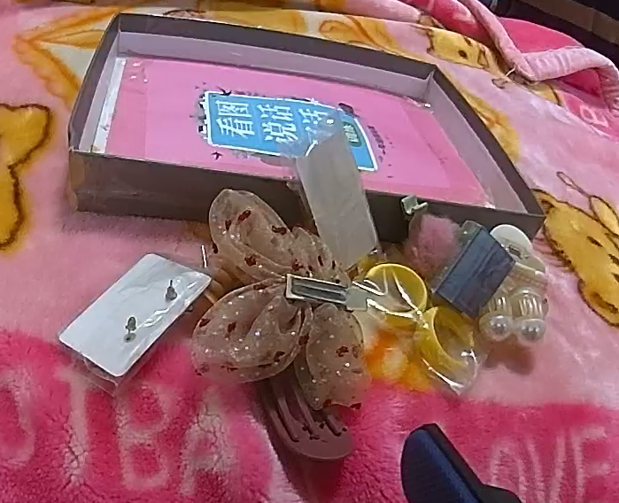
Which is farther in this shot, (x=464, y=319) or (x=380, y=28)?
(x=380, y=28)

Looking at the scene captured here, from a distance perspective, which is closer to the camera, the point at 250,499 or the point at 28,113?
the point at 250,499

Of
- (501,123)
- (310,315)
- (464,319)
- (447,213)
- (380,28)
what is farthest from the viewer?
(380,28)

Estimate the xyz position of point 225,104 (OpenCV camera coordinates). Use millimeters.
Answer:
(-62, -115, 410)

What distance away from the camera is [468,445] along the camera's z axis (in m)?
0.26

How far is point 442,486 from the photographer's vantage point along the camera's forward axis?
9.7 cm

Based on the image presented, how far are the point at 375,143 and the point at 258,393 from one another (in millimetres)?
248

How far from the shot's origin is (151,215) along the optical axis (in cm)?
29.5

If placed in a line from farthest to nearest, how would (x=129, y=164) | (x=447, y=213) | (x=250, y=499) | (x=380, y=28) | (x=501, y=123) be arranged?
(x=380, y=28)
(x=501, y=123)
(x=447, y=213)
(x=129, y=164)
(x=250, y=499)

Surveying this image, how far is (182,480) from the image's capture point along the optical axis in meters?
0.20

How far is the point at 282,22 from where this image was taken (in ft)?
1.90

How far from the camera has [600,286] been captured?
38.2 cm

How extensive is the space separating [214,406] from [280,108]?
0.27 metres

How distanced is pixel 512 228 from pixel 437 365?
0.11m

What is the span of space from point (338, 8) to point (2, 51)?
39.8 centimetres

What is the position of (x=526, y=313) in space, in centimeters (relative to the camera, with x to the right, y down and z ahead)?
(12.9, 3.3, 30.0)

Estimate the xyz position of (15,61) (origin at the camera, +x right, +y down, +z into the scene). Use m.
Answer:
(-0.236, -0.165, 0.388)

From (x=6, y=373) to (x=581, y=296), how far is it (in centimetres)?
36.9

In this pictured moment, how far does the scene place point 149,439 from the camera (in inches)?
8.11

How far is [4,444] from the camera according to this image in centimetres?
18.5

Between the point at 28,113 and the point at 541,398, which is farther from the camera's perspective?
the point at 28,113

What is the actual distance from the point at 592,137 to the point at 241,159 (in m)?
0.45

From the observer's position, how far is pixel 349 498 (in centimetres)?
22.3
